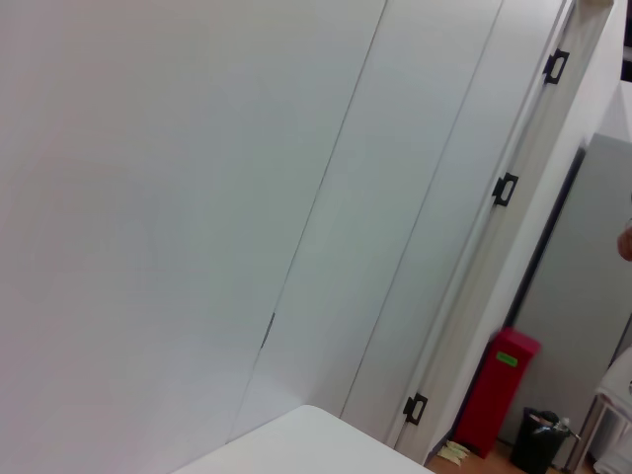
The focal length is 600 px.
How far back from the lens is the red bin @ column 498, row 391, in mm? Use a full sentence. From the lens, the red bin @ column 498, row 391 is about 2921 millimetres away.
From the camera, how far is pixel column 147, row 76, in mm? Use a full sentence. The camera is separated from pixel column 147, row 76 by 381 millimetres.
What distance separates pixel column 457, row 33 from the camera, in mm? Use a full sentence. Pixel column 457, row 33 appears at a camera distance of 865 millimetres.
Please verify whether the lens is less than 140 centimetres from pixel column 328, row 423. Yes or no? Yes
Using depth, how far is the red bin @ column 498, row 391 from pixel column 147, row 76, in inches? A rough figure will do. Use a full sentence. The distance of the red bin @ column 498, row 391 from pixel column 147, row 76 is about 113 inches.
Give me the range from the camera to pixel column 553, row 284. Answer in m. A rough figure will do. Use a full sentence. The camera sees pixel column 553, row 284 at a depth of 3.12 metres.
